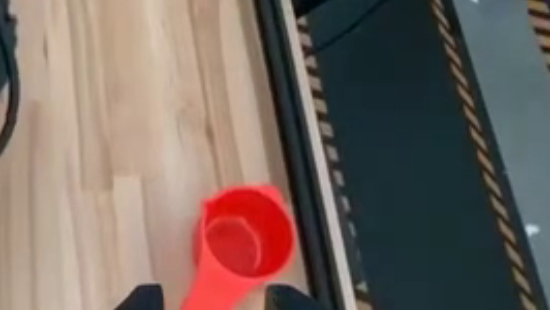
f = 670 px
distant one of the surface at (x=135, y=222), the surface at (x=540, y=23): surface at (x=540, y=23)
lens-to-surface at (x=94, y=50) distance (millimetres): 577
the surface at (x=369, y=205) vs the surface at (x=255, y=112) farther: surface at (x=369, y=205)
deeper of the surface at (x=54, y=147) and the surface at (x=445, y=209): surface at (x=445, y=209)
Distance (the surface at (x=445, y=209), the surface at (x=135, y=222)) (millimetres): 1338
